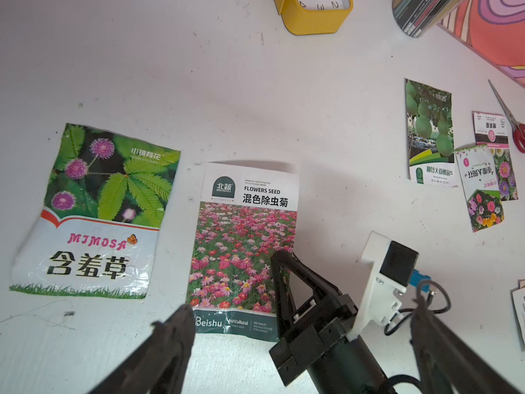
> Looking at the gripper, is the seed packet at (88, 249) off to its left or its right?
Hmm, left.
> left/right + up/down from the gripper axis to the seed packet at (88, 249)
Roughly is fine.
Shift 0.20 metres to the left and 0.07 metres down.
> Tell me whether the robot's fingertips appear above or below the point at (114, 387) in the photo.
The robot's fingertips appear above the point at (114, 387) in the photo.
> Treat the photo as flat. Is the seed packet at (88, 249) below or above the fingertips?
In the photo, the seed packet at (88, 249) is above the fingertips.
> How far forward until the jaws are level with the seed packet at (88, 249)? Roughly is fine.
Approximately 0.12 metres.
